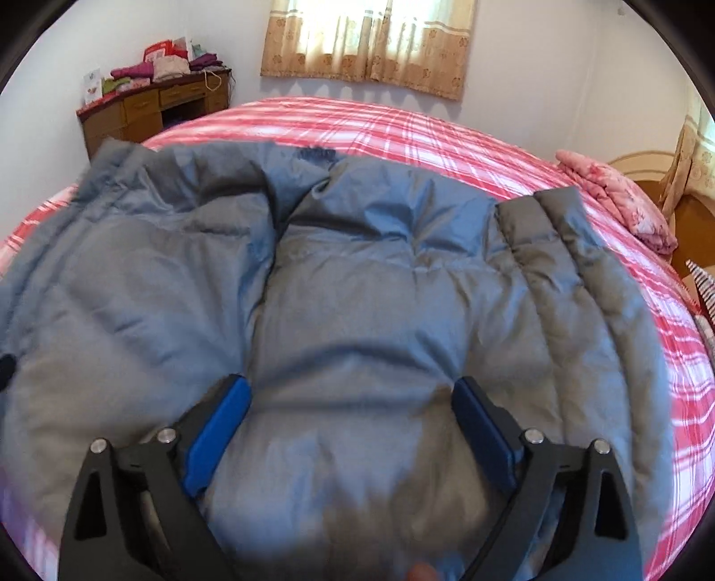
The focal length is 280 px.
I'd like the distance from the camera to the spot at (468, 345). (Unit: m) Leave out the unit.
0.115
Is the spot at (577, 257) more in the foreground than the spot at (271, 90)? (yes/no)
yes
checking depth order, the spot at (255, 109) or the spot at (324, 359) nearer the camera?
spot at (324, 359)
Estimate how far from the lens the spot at (395, 131) is. (Unit: m) Leave out the unit.
0.534
Report the depth value at the spot at (351, 96). (Unit: m) Leave out the unit.
1.554
Let me check the distance from the spot at (271, 90) to the spot at (468, 345). (Unit: m) Leave out the unit.
2.312
